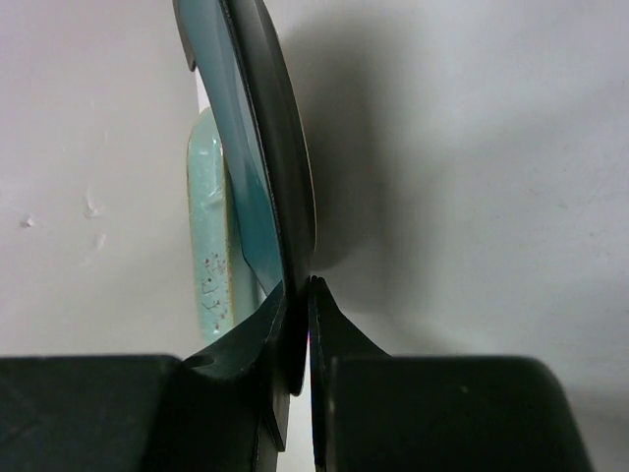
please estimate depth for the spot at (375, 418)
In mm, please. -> It's roughly 31 mm from the lens.
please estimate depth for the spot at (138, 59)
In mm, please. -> It's roughly 460 mm from the lens.
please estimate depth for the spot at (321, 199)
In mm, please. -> It's roughly 205 mm from the lens.
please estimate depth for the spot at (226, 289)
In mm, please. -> It's roughly 342 mm from the lens.
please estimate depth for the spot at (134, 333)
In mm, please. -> It's roughly 427 mm from the lens.
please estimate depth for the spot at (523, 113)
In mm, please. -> It's roughly 101 mm from the lens.
